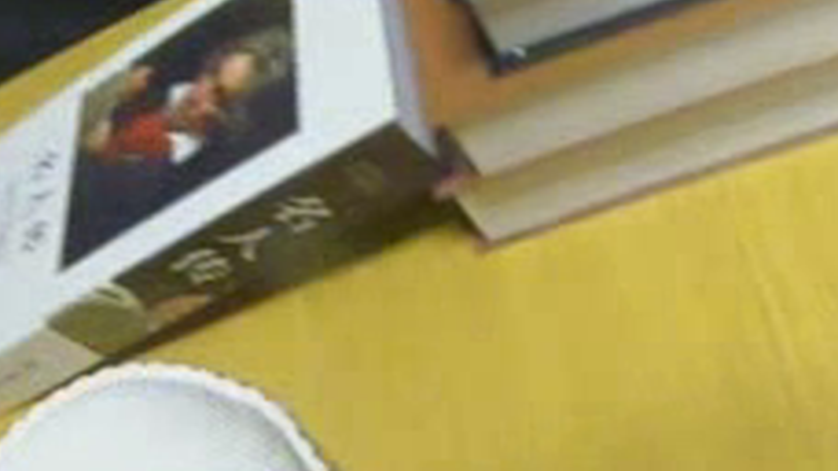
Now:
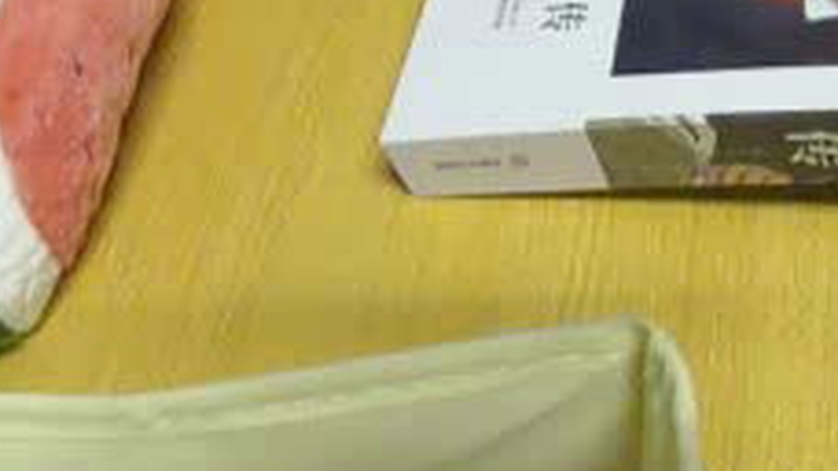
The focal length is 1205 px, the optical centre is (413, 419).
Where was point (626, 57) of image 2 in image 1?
[69, 251]
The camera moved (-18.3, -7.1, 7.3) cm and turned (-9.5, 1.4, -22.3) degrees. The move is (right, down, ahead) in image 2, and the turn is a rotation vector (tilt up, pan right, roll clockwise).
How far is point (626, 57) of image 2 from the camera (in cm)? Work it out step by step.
Same point in image 1: (69, 251)
Lens distortion: too large to triangulate
Depth ≈ 40.8 cm
